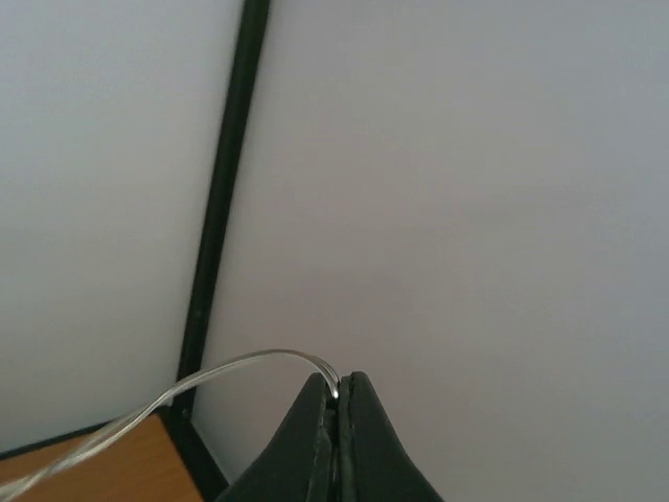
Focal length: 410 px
- Tell me the distance from the camera to point [203, 152].
- around 23.8 inches
- Can you see whether point [469, 95] or point [69, 451] is farther from the camera?
- point [69, 451]
- Give the range difference of point [76, 83] relative to point [646, 278].
- around 8.3 inches
- delta depth point [151, 469] vs point [33, 93]?
- around 6.4 inches
- I need the actual distance from point [69, 451] to point [151, 469], not the on-screen one.
- around 4.7 inches
